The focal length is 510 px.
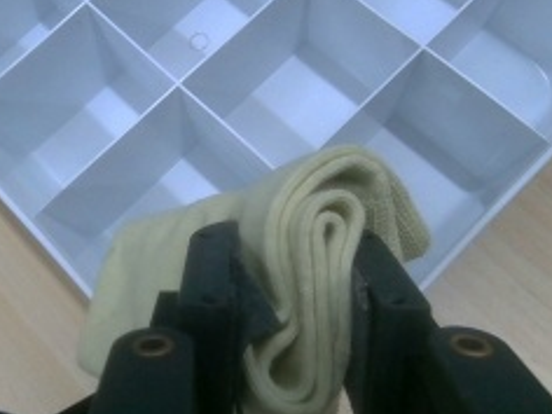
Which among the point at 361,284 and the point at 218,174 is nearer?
the point at 361,284

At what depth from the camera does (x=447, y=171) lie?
10.09 inches

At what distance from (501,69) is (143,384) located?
267mm

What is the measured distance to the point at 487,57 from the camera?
275mm

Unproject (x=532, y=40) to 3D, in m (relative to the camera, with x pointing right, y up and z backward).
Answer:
(0.126, 0.082, -0.266)

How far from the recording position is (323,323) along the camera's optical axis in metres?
0.085

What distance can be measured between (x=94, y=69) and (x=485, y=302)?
22.1 cm

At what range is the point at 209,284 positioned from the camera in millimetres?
76

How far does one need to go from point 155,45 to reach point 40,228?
142 mm

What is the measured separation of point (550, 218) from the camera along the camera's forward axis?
0.251 metres

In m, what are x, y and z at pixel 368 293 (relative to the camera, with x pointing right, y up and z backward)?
(0.014, -0.013, -0.079)

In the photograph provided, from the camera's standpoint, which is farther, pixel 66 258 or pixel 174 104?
pixel 174 104

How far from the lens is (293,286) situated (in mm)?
87

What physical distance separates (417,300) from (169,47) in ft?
0.789

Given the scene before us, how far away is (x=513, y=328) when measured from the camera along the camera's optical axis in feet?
0.776

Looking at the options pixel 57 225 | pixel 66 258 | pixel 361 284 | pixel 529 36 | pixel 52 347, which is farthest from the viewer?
pixel 529 36

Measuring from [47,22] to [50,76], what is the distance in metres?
0.064

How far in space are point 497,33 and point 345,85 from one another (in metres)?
0.083

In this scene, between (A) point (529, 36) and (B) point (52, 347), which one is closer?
(B) point (52, 347)

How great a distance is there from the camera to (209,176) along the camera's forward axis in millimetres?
257

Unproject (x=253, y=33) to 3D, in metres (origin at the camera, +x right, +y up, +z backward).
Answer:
(-0.011, 0.078, -0.233)

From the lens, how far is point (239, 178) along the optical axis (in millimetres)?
249

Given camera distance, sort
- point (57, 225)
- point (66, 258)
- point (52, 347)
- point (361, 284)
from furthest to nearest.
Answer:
point (52, 347) > point (57, 225) > point (66, 258) > point (361, 284)
